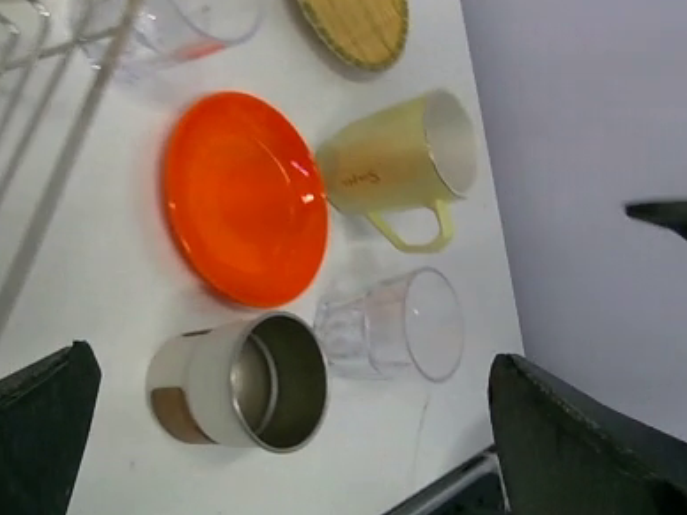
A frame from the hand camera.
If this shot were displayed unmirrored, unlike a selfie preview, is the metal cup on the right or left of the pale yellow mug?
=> Left
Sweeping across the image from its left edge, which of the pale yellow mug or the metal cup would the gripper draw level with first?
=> The metal cup
